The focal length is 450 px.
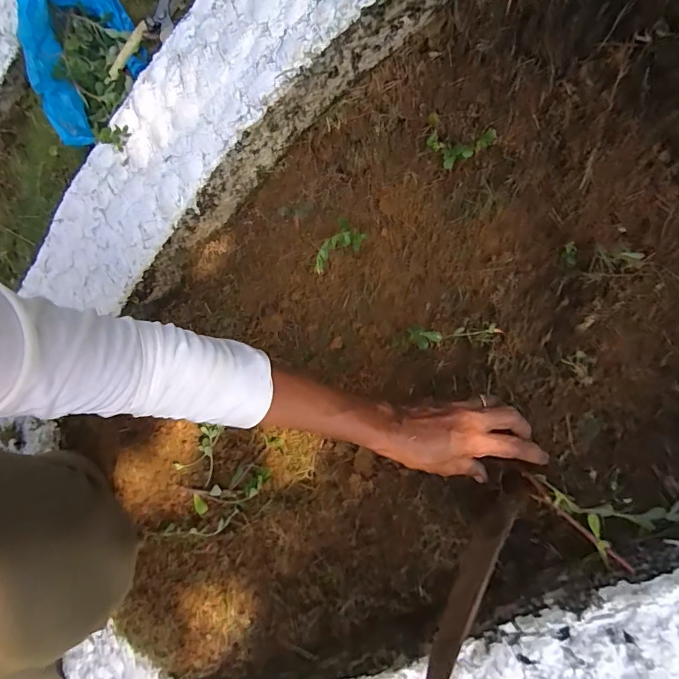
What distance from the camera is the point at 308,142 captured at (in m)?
0.51

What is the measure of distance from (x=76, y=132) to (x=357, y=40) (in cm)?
40.1

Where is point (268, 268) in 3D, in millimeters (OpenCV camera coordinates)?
(-99, -100, 598)

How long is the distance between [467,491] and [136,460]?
1.435 ft

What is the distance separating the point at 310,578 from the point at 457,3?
2.132 feet

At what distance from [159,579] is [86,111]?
2.055 feet

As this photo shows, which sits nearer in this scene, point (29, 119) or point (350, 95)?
point (350, 95)

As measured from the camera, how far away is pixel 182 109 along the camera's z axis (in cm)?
44.9

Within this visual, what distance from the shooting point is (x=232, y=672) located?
1.867 ft

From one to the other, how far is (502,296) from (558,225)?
0.09m

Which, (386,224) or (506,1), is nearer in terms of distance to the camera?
(506,1)

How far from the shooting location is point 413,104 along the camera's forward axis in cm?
49.1

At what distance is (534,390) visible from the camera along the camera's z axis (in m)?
0.49

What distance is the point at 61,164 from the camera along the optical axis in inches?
25.40

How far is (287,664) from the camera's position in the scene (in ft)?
1.82

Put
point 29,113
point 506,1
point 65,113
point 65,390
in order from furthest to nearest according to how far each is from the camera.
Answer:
1. point 29,113
2. point 65,113
3. point 506,1
4. point 65,390

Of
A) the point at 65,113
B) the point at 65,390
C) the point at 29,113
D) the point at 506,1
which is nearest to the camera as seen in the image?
the point at 65,390

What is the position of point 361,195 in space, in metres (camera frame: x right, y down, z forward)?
(0.026, -0.189, 0.569)

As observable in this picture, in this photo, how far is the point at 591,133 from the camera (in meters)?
0.44

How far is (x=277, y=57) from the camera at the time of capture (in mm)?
390

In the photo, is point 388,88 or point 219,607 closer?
point 388,88

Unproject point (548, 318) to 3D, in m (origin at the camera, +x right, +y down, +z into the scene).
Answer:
(0.218, -0.026, 0.501)

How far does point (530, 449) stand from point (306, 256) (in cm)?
34.0
